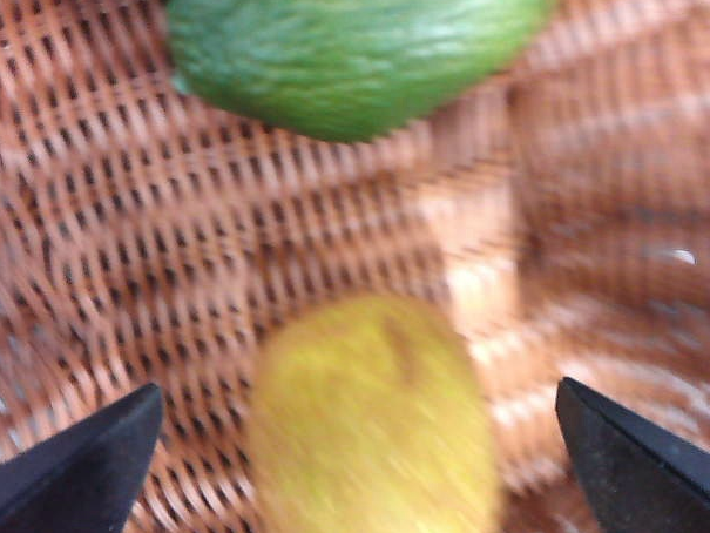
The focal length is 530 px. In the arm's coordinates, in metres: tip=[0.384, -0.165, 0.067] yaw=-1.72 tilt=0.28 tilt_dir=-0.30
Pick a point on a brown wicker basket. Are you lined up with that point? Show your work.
Brown wicker basket: pixel (159, 225)
Where the gripper would land: (366, 395)
Gap right in the image ≈ -0.054 m
Gap up in the image ≈ 0.039 m
Image right, in the arm's axes = (cos(yaw), sin(yaw)) = (cos(-1.72), sin(-1.72)) = (-0.149, -0.989)
Image up, in the arm's axes = (-sin(yaw), cos(yaw)) = (0.989, -0.149)
Move = gap right × image right + gap up × image up = -0.054 × (-0.149, -0.989) + 0.039 × (0.989, -0.149) = (0.047, 0.048) m
Goal = tip + move = (0.384, -0.165) + (0.047, 0.048) = (0.431, -0.117) m
Length of the move = √(0.047² + 0.048²) = 0.067 m
Lined up (within 0.02 m)? 0.067 ≥ 0.02, so no
